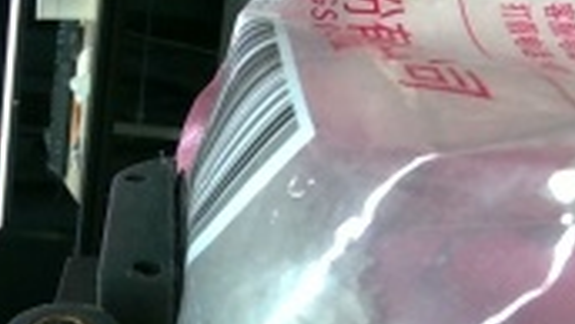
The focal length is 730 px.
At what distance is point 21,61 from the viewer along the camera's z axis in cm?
155.5

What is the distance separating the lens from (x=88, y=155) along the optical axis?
1.129m

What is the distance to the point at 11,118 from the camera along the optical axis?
1.533 metres

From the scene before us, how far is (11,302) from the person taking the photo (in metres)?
1.595

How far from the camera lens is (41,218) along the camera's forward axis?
1600 millimetres

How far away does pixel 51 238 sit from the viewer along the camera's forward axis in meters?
1.492

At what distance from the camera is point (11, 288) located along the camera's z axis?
1.571 m
